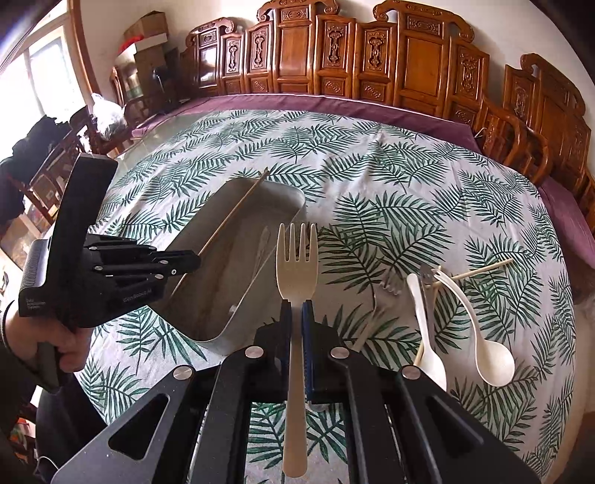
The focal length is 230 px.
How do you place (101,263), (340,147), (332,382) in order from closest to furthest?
(332,382) < (101,263) < (340,147)

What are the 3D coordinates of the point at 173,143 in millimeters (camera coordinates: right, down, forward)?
(-365, -320, 558)

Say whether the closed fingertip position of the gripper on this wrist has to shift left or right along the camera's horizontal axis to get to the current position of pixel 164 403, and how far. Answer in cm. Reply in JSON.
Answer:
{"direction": "left", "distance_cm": 4.5}

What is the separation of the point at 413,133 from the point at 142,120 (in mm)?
1768

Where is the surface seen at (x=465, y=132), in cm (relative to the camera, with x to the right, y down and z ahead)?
(76.8, -53.8, 72.2)

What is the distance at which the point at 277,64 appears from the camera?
1.023m

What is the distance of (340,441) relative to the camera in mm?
153

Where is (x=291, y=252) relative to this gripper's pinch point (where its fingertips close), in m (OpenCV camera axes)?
(-0.004, -0.036, 0.017)

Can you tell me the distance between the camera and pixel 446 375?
17.5 cm

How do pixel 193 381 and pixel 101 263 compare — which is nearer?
pixel 193 381

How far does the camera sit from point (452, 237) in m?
0.277

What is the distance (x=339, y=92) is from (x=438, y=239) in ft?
3.667

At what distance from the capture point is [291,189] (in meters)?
0.281

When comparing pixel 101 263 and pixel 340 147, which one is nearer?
pixel 101 263

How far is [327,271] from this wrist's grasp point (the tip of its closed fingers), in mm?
141

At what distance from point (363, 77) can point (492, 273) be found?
1.139 metres

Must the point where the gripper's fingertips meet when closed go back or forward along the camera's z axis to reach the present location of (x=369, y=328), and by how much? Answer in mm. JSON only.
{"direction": "forward", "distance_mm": 90}

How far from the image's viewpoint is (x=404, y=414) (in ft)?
0.170

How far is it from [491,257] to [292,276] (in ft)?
1.027

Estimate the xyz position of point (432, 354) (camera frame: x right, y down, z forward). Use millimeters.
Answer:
(135, 102, 181)

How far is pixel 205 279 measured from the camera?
0.271 metres

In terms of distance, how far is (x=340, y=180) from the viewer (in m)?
0.365

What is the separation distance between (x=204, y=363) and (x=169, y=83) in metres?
1.942

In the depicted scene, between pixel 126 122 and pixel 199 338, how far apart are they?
1828 mm

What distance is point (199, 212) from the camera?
0.883 ft

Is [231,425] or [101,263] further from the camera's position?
[101,263]

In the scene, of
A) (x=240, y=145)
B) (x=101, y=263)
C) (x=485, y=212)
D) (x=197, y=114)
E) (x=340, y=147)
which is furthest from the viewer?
(x=197, y=114)
